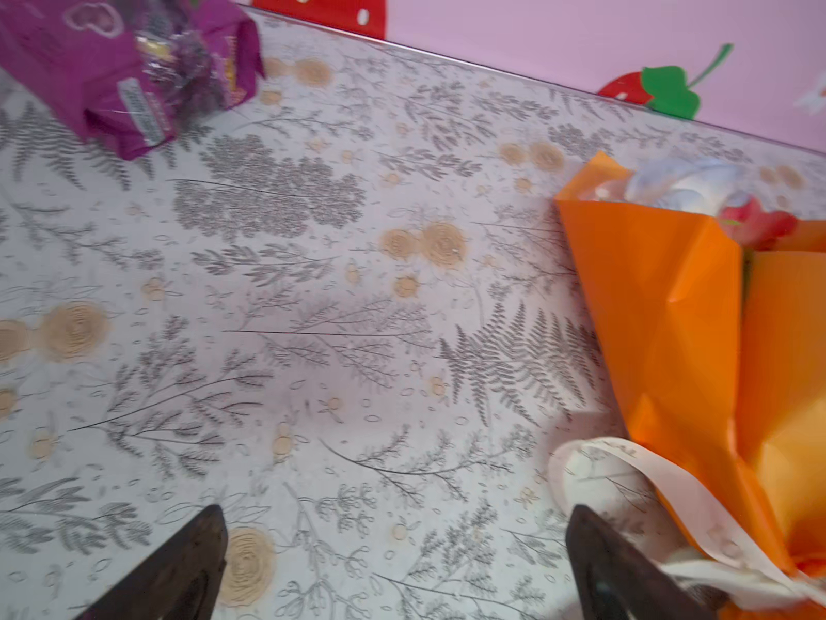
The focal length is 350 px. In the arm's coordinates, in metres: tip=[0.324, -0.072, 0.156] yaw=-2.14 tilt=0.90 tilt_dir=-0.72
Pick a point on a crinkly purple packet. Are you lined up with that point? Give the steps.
Crinkly purple packet: at (129, 67)
Where the gripper would land if it went straight down: (351, 505)
Offset right in the image ≈ -0.177 m
Offset up in the image ≈ 0.270 m
Image right, in the arm's axes = (cos(yaw), sin(yaw)) = (cos(-2.14), sin(-2.14)) = (-0.539, -0.842)
Image up, in the arm's axes = (-sin(yaw), cos(yaw)) = (0.842, -0.539)
Move = offset right × image right + offset up × image up = -0.177 × (-0.539, -0.842) + 0.270 × (0.842, -0.539) = (0.323, 0.004) m
Target = tip + move = (0.324, -0.072) + (0.323, 0.004) = (0.647, -0.068) m
Distance to move = √(0.323² + 0.004²) = 0.323 m
Lined up (within 0.02 m)? 0.323 ≥ 0.02, so no
